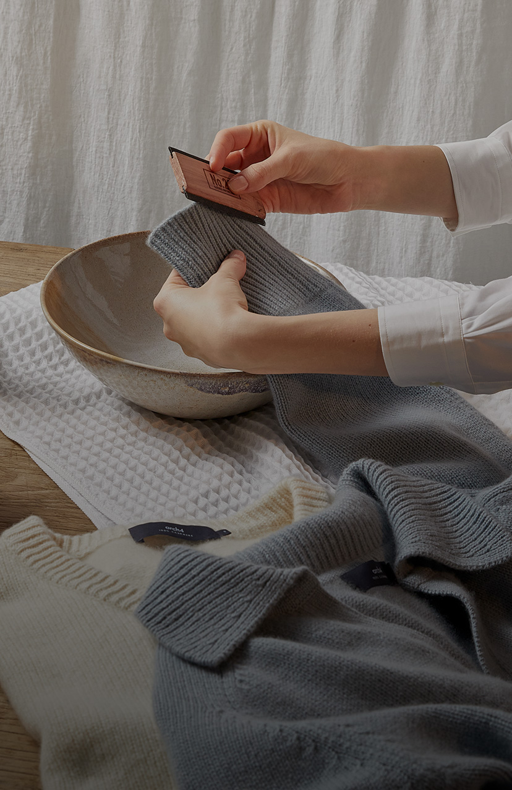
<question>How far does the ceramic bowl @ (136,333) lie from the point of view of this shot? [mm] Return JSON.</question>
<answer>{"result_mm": 952}</answer>
